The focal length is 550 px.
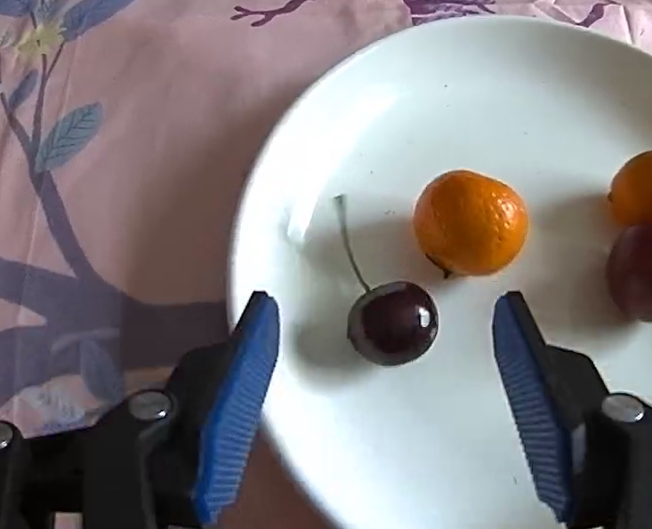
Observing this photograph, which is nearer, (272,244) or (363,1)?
(272,244)

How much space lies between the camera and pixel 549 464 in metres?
0.077

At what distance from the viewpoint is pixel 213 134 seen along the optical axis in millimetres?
235

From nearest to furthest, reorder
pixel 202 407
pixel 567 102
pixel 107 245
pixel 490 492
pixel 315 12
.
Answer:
1. pixel 202 407
2. pixel 490 492
3. pixel 107 245
4. pixel 567 102
5. pixel 315 12

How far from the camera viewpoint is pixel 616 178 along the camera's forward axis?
205 millimetres

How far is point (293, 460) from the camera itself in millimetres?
150

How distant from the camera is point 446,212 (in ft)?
0.587

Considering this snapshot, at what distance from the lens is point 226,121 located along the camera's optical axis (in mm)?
238

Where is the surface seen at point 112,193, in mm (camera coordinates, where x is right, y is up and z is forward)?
(-93, 28, 225)

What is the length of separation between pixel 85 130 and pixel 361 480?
19.6 cm

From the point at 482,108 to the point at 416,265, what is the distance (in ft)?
0.280

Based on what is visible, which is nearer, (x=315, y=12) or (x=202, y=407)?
(x=202, y=407)

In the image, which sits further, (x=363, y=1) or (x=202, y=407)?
(x=363, y=1)

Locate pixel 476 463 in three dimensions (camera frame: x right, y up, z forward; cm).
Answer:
(4.9, -7.0, 17.5)

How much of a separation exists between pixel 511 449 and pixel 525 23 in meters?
0.191

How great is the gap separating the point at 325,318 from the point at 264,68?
13.0 cm

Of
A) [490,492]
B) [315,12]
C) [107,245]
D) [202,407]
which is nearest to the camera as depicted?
[202,407]

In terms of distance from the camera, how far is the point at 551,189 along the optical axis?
0.730ft

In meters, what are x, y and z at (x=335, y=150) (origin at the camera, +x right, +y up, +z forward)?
(0.004, 0.045, 0.211)

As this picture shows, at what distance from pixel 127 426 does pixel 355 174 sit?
0.156 meters

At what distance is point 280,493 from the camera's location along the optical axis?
0.177 m

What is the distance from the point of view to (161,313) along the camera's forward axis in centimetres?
20.3
